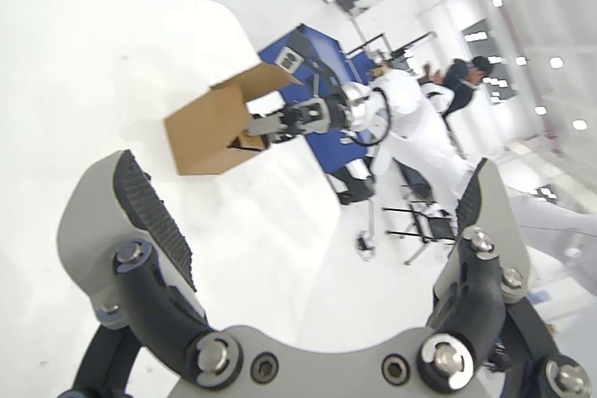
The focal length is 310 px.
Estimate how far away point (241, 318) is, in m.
0.37
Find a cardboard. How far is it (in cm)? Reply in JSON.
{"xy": [208, 139], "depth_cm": 37.6}
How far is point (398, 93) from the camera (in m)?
0.49
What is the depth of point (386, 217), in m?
4.17
